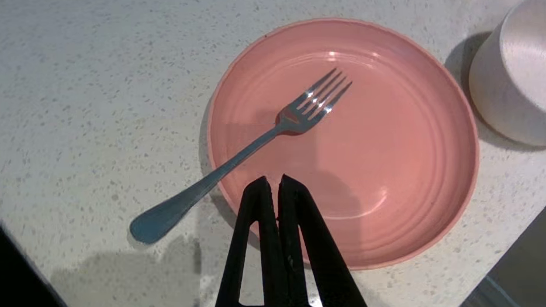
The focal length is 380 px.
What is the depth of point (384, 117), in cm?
29.1
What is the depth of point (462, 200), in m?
0.258
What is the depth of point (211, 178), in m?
0.262
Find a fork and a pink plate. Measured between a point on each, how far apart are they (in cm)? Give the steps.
Fork: at (238, 160), depth ≈ 27.3 cm
Pink plate: at (389, 151), depth ≈ 28.5 cm
Gap across the image ≈ 11.5 cm
Depth gap = 28.5 − 27.3 = 1.2 cm
Straight-line distance = √(gap across the image² + depth gap²) = √(11.5² + 1.2²) = 11.6 cm
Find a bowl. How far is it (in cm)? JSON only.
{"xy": [542, 68], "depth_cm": 30.2}
